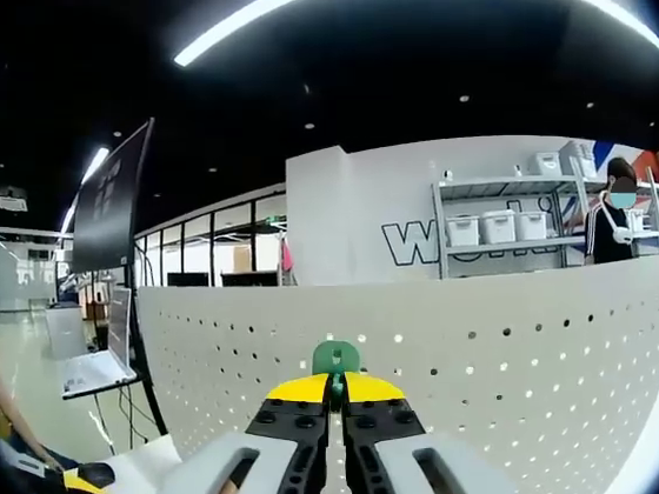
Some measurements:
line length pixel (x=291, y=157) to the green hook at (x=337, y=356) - 328.5 cm
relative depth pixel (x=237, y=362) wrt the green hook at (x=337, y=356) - 9.0 cm
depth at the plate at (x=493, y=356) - 13.0 cm
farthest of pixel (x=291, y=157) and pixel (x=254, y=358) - pixel (x=291, y=157)
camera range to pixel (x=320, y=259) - 276.5 cm
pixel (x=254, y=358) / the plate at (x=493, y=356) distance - 19.8 cm
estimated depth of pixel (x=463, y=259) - 228.3 cm
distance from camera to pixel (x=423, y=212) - 252.7 cm
